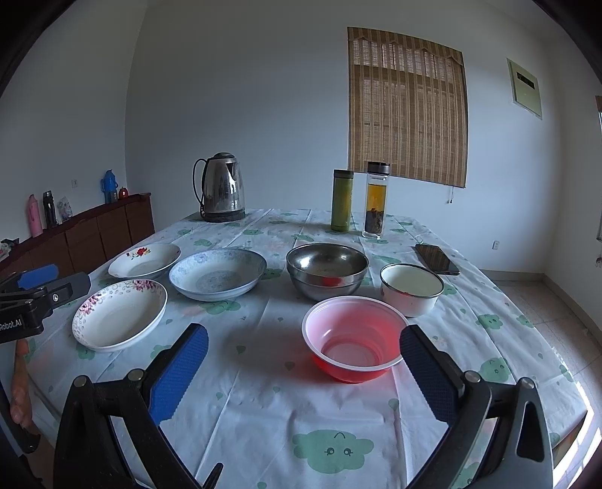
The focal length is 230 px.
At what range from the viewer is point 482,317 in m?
0.29

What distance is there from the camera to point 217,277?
40.1 centimetres

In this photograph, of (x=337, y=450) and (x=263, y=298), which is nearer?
(x=337, y=450)

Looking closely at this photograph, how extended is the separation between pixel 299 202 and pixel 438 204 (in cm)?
130.0

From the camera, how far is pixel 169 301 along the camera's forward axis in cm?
32.6

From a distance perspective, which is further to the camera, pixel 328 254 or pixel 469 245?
pixel 469 245

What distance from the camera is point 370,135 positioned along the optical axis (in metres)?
1.74

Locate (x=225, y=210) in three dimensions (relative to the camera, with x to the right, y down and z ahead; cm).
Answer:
(-27.2, -17.1, 77.0)

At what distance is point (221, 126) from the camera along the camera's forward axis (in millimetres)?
1779

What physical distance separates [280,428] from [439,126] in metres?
2.31

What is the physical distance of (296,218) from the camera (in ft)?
2.65

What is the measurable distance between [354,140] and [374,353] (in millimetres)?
1935

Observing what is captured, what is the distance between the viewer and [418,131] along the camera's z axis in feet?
5.35

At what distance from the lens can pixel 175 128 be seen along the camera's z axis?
1.81m

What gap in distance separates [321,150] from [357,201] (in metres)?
0.54

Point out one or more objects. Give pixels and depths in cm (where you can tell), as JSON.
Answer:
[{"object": "glass tea bottle", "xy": [376, 199]}, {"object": "dark phone", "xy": [437, 259], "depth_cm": 49.3}, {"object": "green flask", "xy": [341, 199], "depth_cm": 65.9}, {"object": "wooden sideboard", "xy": [105, 233], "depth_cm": 155.2}, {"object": "electric kettle", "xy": [222, 188], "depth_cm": 74.9}]

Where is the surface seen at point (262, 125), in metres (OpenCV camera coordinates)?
(-0.360, -1.161, 1.755)

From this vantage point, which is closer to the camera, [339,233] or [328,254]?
[328,254]
